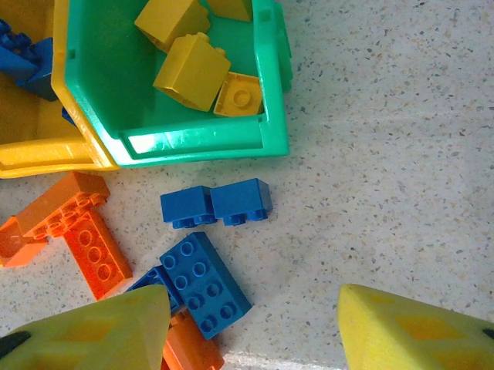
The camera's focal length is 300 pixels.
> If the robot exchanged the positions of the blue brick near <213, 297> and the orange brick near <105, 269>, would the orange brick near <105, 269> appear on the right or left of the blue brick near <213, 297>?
Right.
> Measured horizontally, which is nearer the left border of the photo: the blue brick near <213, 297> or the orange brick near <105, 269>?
The orange brick.
